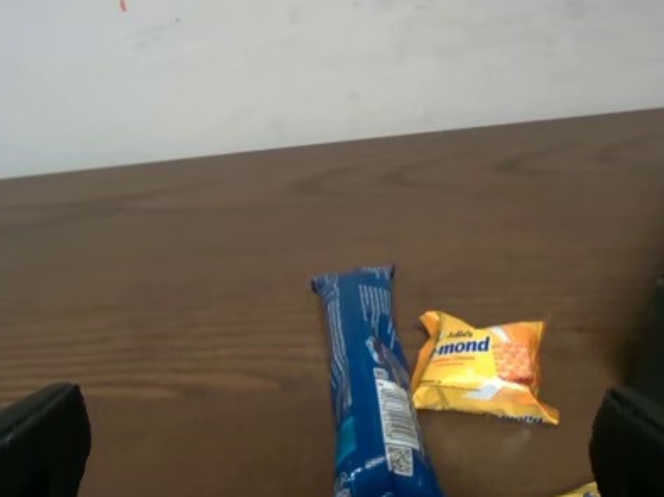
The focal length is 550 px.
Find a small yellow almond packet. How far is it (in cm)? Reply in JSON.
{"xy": [478, 369], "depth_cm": 27.7}
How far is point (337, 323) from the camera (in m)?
0.31
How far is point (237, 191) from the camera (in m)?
0.54
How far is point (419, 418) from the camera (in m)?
0.29
